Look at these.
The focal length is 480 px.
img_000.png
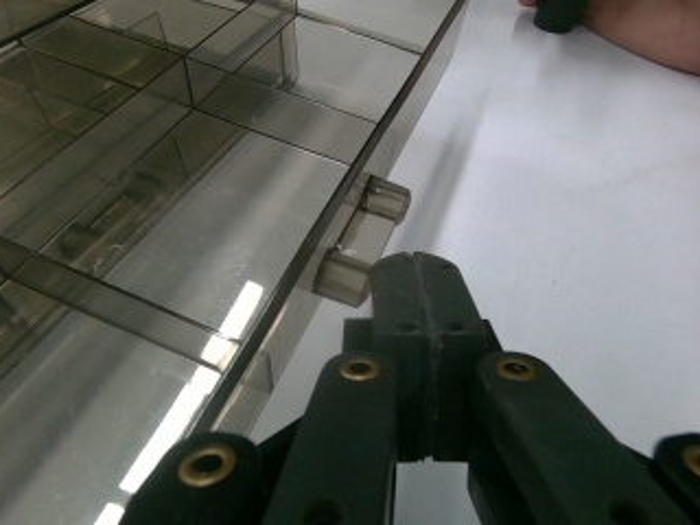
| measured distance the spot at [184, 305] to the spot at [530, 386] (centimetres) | 11.3 |
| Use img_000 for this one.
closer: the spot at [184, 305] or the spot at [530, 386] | spot at [530, 386] |
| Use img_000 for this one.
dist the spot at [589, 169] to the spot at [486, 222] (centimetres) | 6.0 |
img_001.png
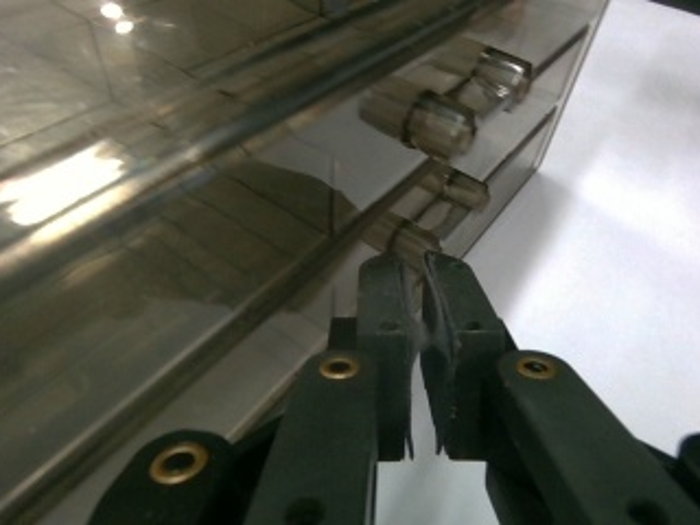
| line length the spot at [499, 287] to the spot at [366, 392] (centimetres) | 12.3 |
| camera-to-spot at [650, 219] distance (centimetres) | 20.7 |
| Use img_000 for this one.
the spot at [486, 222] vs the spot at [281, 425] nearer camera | spot at [281, 425] |
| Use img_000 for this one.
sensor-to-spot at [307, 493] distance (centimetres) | 5.1 |
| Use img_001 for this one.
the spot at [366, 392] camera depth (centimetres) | 6.5 |
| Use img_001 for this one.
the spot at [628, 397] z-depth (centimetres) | 14.9 |
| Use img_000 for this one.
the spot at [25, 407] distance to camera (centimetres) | 12.7 |
